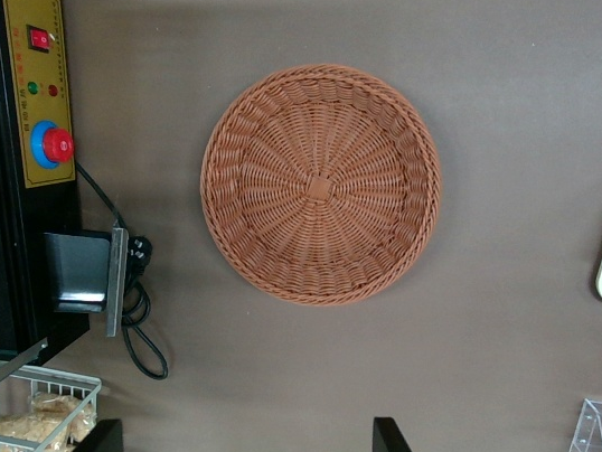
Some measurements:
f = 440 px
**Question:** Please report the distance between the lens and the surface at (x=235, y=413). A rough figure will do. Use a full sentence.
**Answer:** The surface at (x=235, y=413) appears at a camera distance of 26 inches.

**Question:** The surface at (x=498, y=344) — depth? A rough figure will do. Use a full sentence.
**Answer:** Measured from the camera, the surface at (x=498, y=344) is 24 inches away.

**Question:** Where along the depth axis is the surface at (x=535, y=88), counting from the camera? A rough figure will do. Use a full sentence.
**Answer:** The photo places the surface at (x=535, y=88) at a depth of 21 inches.

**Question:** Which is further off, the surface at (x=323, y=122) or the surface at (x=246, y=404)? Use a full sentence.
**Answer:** As for the surface at (x=323, y=122) and the surface at (x=246, y=404), the farther away is the surface at (x=246, y=404).

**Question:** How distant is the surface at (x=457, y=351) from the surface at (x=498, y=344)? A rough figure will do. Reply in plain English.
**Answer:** Straight-line distance, the surface at (x=498, y=344) to the surface at (x=457, y=351): 2 inches.

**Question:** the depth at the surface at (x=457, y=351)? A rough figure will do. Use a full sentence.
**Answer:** The surface at (x=457, y=351) lies at roughly 24 inches from the camera.

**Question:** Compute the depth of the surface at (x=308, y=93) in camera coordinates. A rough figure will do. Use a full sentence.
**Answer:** The range from the camera to the surface at (x=308, y=93) is 21 inches.

